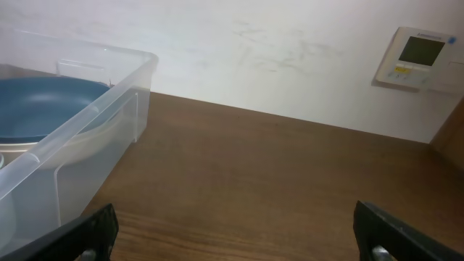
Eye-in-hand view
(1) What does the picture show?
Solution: A brown surface against a white wall, with a clear bin holding something blue on the left, a pale device with a screen on the right, and dark gripper tips at the bottom corners.
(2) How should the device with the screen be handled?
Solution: Handle it gently and avoid pressing on its screen or buttons.
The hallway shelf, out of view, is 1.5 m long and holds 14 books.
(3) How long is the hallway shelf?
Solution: The hallway shelf is 1.5 m long.
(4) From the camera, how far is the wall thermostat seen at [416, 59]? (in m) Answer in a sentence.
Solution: The wall thermostat seen at [416, 59] sits about 0.527 m away.
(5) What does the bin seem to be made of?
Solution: It seems to be made of clear plastic.
